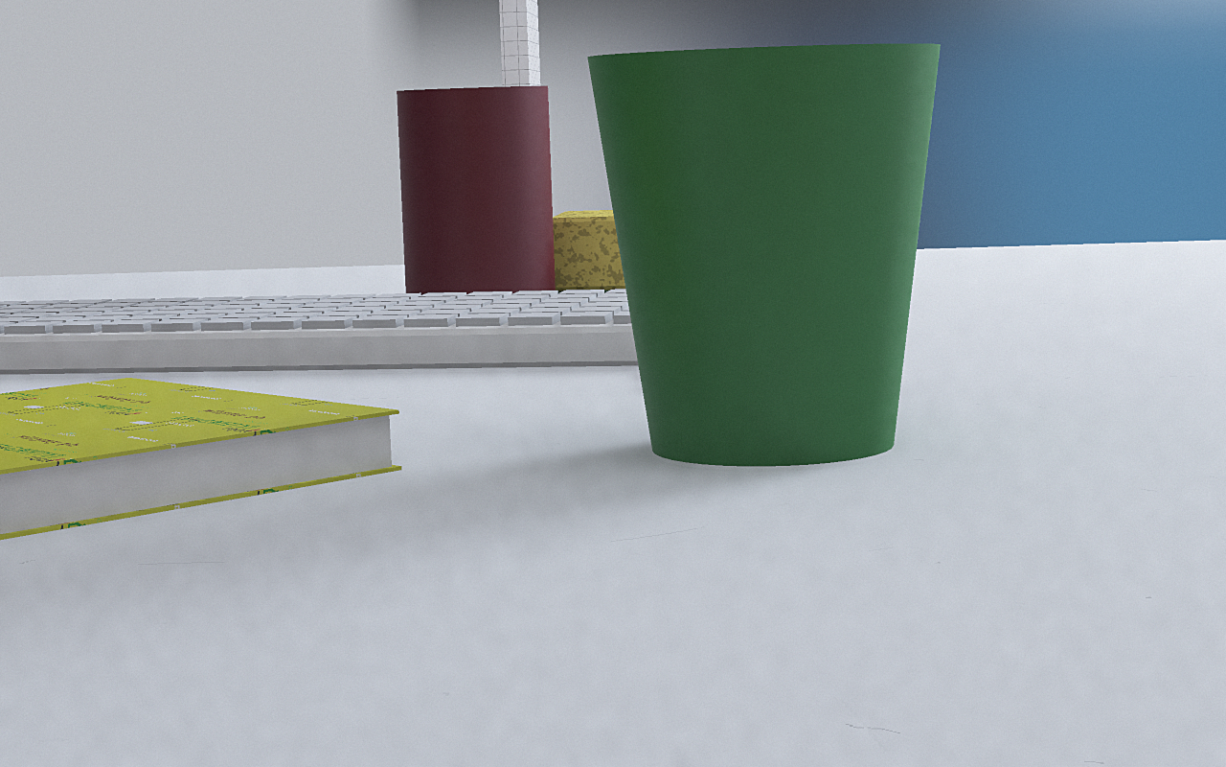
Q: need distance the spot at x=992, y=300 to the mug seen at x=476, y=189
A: Approximately 0.23 m.
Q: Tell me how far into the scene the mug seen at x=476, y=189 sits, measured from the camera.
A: 0.96 m from the camera.
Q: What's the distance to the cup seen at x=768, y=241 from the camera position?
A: Somewhere near 0.54 m.
